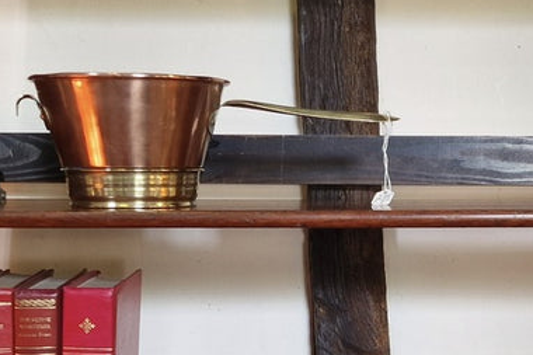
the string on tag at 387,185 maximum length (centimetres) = 6.8
